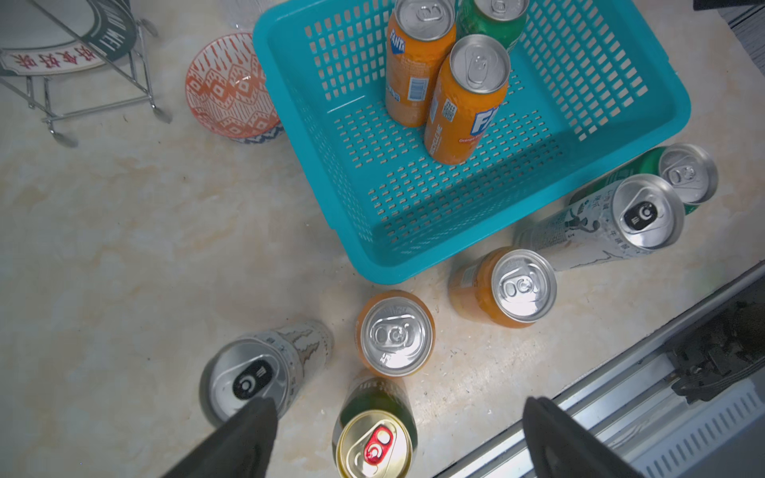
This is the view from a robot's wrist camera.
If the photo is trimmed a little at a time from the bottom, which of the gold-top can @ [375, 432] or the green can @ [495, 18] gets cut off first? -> the gold-top can
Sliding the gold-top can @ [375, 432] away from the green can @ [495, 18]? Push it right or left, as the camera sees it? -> left
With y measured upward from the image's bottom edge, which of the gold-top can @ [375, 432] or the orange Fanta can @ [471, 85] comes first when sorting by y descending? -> the orange Fanta can
